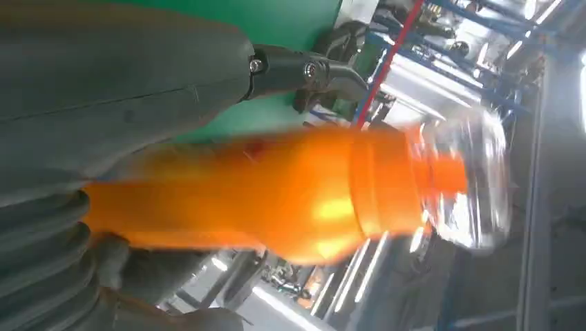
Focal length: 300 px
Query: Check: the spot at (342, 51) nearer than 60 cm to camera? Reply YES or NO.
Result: NO
